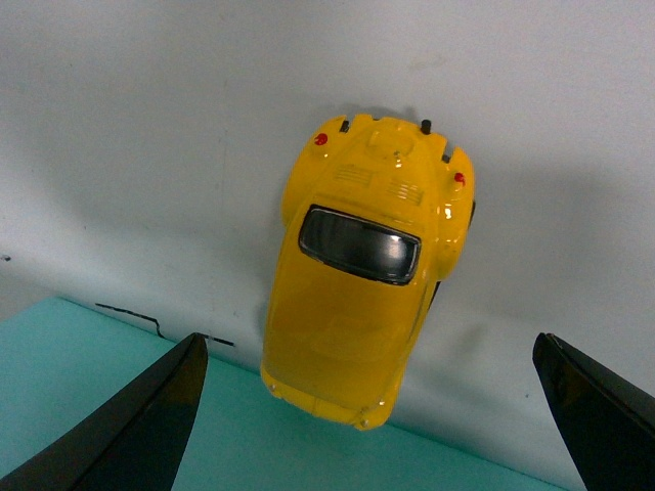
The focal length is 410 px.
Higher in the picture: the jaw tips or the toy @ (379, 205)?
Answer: the toy @ (379, 205)
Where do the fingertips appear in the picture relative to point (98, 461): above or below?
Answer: above
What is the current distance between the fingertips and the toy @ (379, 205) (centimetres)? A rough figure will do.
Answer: 3 cm
